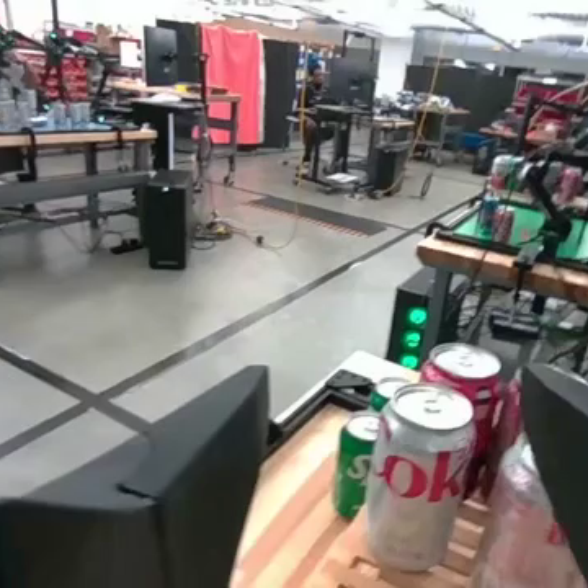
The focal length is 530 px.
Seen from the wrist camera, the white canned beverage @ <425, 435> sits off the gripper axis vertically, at 13.7 centimeters down.
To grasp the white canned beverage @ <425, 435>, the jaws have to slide right.
